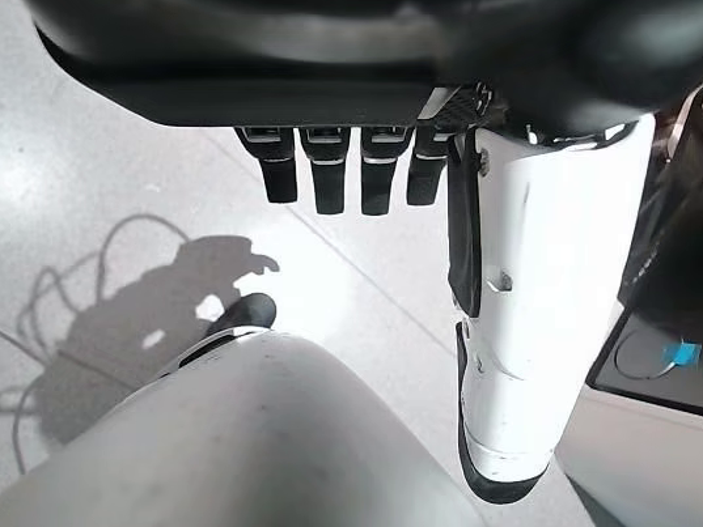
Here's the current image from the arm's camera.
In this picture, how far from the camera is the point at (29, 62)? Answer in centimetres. I'd say 52 cm.
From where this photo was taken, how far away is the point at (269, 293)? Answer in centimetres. Approximately 61 cm.
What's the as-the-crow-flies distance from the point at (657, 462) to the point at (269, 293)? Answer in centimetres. Close to 54 cm.
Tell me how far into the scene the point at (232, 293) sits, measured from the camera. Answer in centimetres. About 60 cm from the camera.
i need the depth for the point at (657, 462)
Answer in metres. Looks like 0.53 m.
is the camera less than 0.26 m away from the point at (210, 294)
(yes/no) no
